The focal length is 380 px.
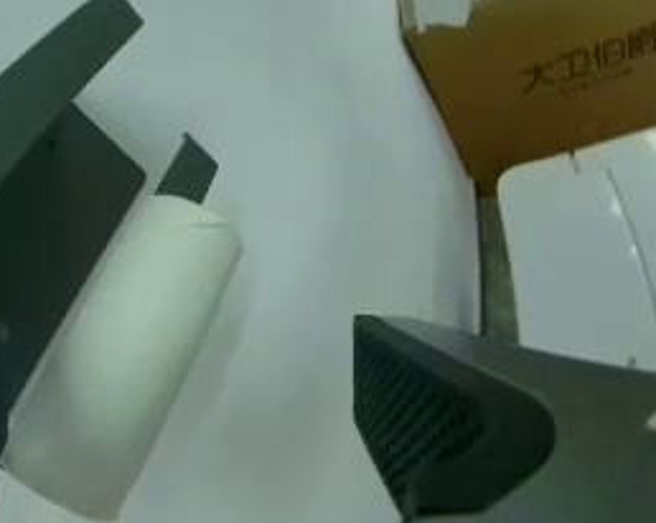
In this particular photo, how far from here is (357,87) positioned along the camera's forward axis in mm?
515

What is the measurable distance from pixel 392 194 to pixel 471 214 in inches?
23.59

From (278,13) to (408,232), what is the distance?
0.374 meters

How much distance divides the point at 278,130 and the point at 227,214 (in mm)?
110

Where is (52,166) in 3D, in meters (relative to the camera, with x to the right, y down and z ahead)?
(-0.130, -0.039, 0.148)

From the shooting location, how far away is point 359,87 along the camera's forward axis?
0.524 m

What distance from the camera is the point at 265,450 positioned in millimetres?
304

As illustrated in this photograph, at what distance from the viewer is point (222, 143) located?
270 mm

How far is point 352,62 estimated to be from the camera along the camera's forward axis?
20.24 inches

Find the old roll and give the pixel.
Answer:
[125,331]

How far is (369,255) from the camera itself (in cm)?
48.3

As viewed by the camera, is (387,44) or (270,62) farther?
(387,44)

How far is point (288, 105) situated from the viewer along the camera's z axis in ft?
1.166

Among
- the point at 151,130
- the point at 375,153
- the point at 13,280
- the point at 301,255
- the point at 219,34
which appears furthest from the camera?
the point at 375,153

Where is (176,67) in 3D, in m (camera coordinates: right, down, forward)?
(-0.102, -0.136, 0.231)

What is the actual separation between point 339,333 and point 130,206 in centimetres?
26.2

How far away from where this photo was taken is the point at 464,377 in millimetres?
70

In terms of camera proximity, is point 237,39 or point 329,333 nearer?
point 237,39
